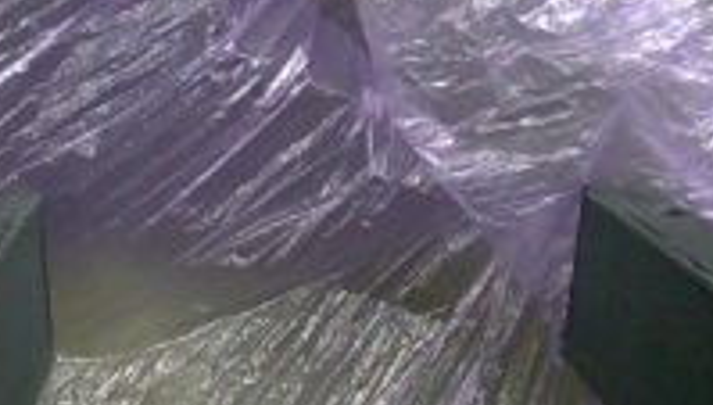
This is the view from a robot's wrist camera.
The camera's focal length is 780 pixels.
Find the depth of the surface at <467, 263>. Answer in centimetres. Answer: 13.6
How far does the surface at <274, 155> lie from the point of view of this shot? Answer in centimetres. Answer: 12.0
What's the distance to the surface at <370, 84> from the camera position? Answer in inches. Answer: 5.0
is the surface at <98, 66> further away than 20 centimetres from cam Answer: no
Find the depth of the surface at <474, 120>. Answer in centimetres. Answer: 13.1
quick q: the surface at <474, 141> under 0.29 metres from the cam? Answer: yes
